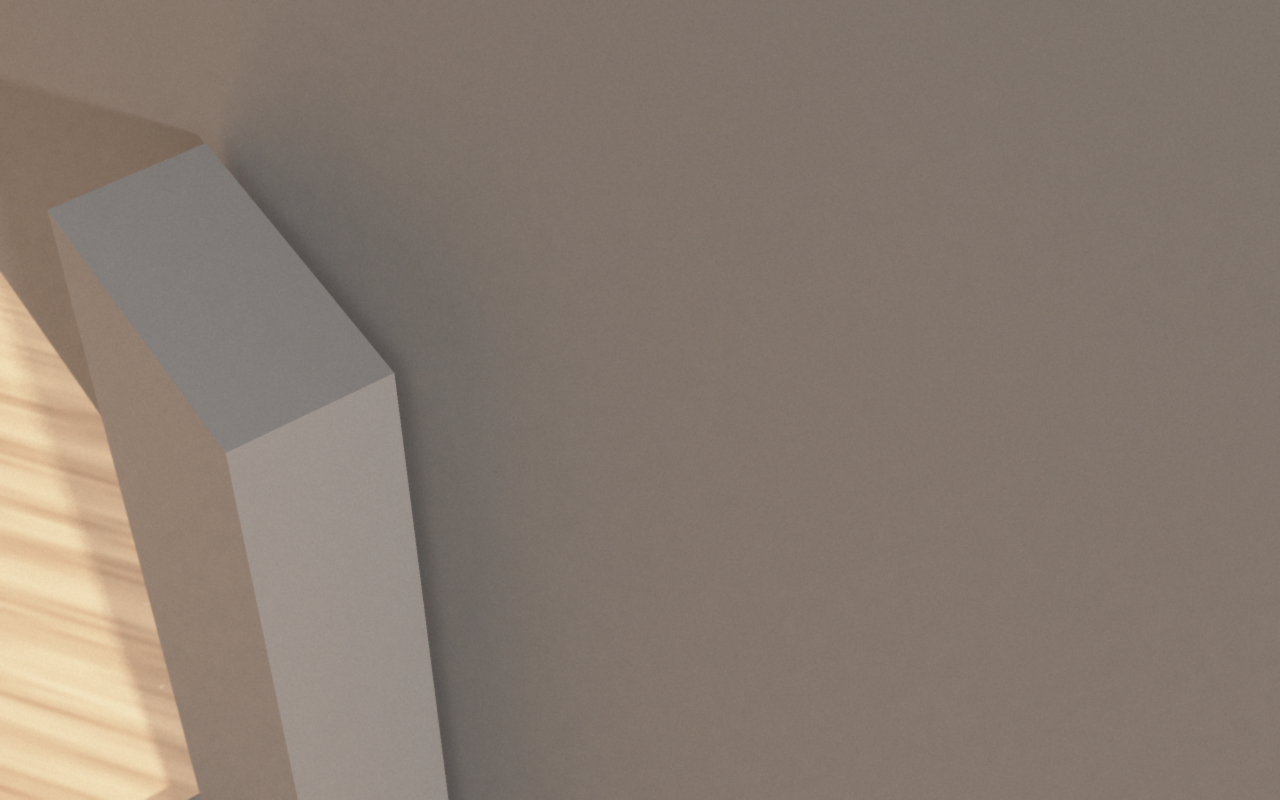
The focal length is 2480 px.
Can you tell me whether the point at (397, 437) or the point at (1081, 596) is closer to the camera? point at (1081, 596)
Answer this for the image: the point at (474, 17) closer to the camera than the point at (54, 332)? Yes or no? yes
Work out whether the point at (39, 321) or the point at (960, 479) is the more distant one. point at (39, 321)
Depth estimate for the point at (13, 297), please. (in metres) Digits only. 0.733
need distance the point at (13, 297) to the point at (474, 17)
(in metres) Digits only. 0.506
How far is the point at (39, 321) away from the point at (1081, 596)? (in metres) Digits only. 0.386
